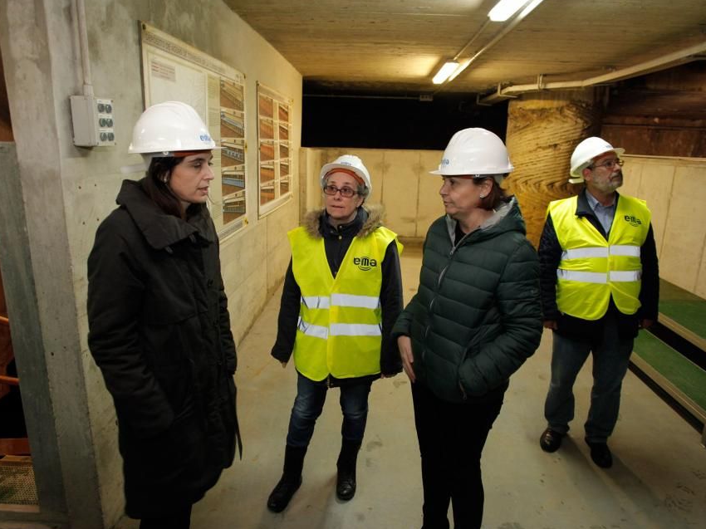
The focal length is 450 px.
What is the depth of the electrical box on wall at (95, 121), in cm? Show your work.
Edge pixels: (92, 96), (92, 147)
Actual size ~ 17.6 cm
Size in the image = 147 - 96 = 51 px
Distance = focal length * actual size / size in the image = 450 * 17.6 / 51 = 155.3 cm
